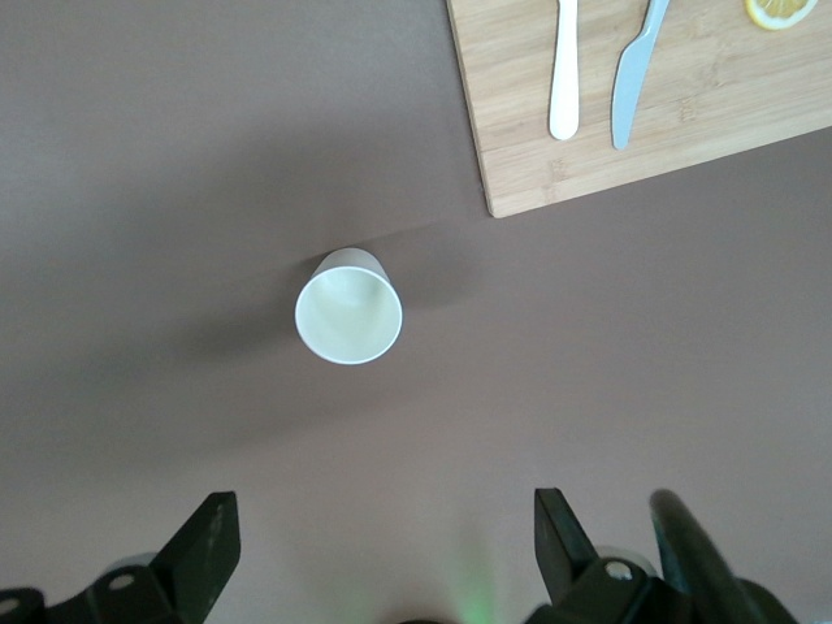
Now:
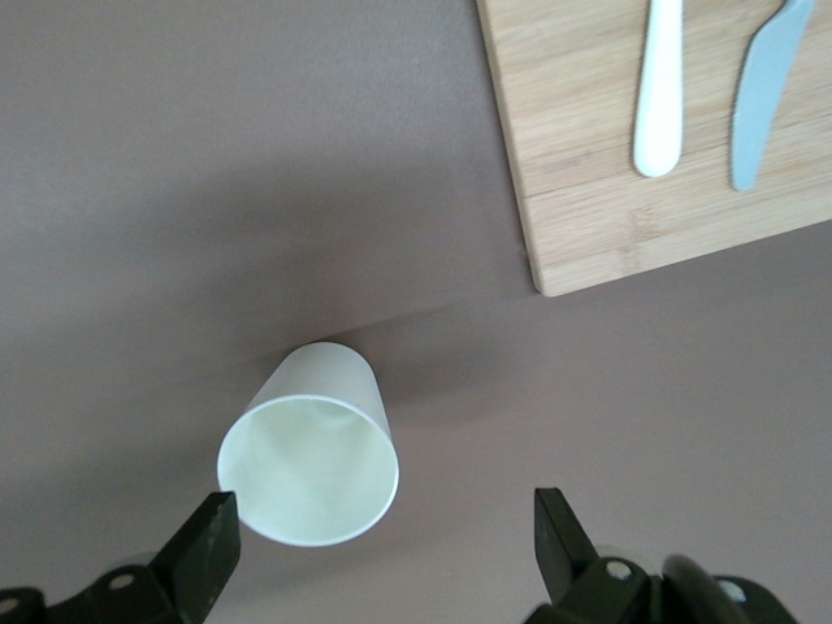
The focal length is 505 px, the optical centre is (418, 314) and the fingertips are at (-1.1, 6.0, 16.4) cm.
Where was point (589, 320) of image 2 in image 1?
[526, 235]
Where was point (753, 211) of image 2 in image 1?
[628, 162]
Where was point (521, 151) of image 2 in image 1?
[479, 122]
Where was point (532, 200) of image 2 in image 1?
[486, 154]
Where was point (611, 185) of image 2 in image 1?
[536, 144]
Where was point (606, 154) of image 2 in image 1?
[532, 124]
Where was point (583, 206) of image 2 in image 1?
[518, 158]
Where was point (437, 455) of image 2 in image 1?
[429, 328]
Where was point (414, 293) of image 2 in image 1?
[408, 215]
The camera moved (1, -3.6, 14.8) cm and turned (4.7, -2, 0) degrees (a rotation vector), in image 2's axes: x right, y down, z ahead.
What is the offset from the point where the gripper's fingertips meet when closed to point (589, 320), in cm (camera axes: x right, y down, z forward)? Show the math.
Match in image 1: (526, 235)
Lens distortion: small
Without the rotation = (526, 235) rotated by (-4.7, 2, 0) degrees = (543, 277)
Disparity in x = 543 - 589 = -46 px
Pixels from centre = 543 - 418 = 125 px
Depth = (focal length · move right - pixels from centre · move ahead) / disparity = (505 · 1 - 125 · 14.8) / (-46) = (505 - 1850) / (-46) = -1345 / (-46) = 29.2 cm
Right of the camera = (x - centre x) · depth / focal length = (589 - 418) · 29.2 / 505 = 9.9 cm
Down from the camera = (y - centre y) · depth / focal length = (320 - 314) · 29.2 / 505 = 0.3 cm
From the fingertips = (right, down, depth) - fingertips = (9.9, 0.3, 29.2) - (-1.1, 6.0, 16.4) = (11.0, -5.7, 12.8) cm
Would closing now pinch that exact spot? no
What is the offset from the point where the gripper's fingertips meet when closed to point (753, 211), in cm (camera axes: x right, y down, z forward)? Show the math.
Match in image 1: (628, 162)
Lens distortion: small
Without the rotation = (628, 162) rotated by (-4.7, 2, 0) degrees = (644, 204)
Disparity in x = 644 - 753 = -109 px
Pixels from centre = 644 - 418 = 226 px
Depth = (focal length · move right - pixels from centre · move ahead) / disparity = (505 · 1 - 226 · 14.8) / (-109) = (505 - 3344.8) / (-109) = -2839.8 / (-109) = 26.1 cm
Right of the camera ≈ 17.5 cm
Down from the camera ≈ -5.4 cm
From the fingertips = (right, down, depth) - fingertips = (17.5, -5.4, 26.1) - (-1.1, 6.0, 16.4) = (18.6, -11.4, 9.7) cm
Would closing now pinch that exact spot? no
